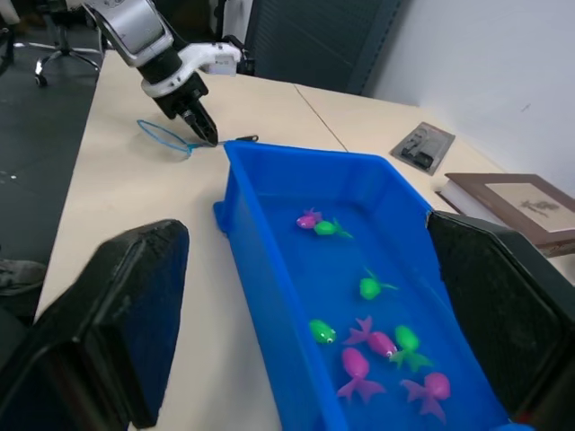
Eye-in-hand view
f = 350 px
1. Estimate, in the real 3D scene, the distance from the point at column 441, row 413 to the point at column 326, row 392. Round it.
0.12 m.
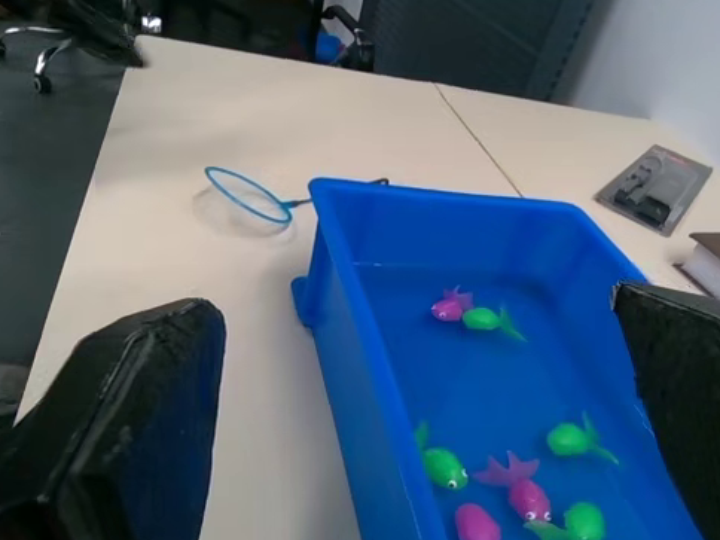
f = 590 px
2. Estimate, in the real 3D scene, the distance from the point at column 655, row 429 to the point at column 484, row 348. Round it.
0.27 m.
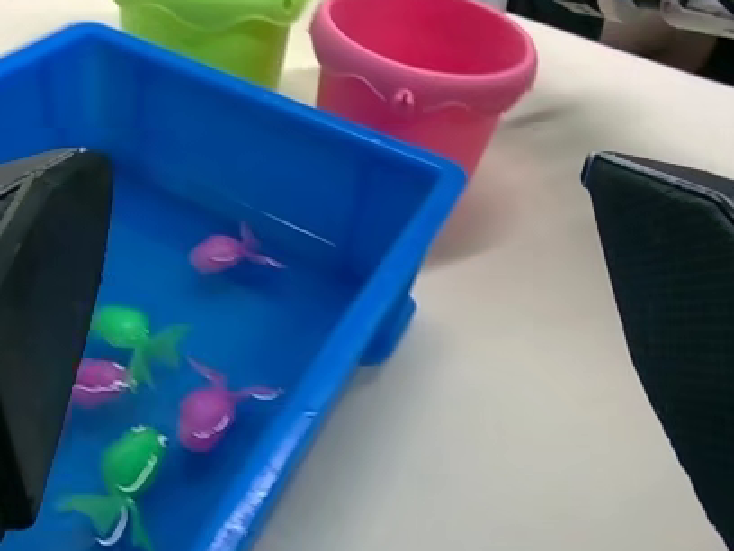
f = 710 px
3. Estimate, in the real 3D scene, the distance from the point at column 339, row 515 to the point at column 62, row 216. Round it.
0.20 m.
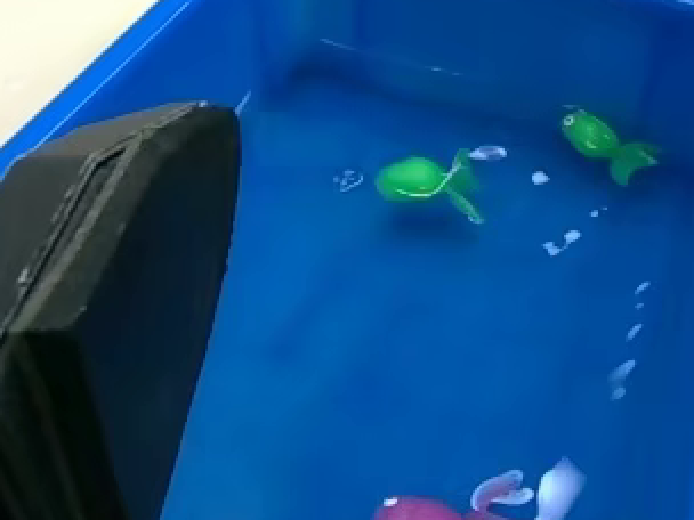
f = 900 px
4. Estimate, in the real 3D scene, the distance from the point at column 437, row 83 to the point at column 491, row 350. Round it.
0.12 m.
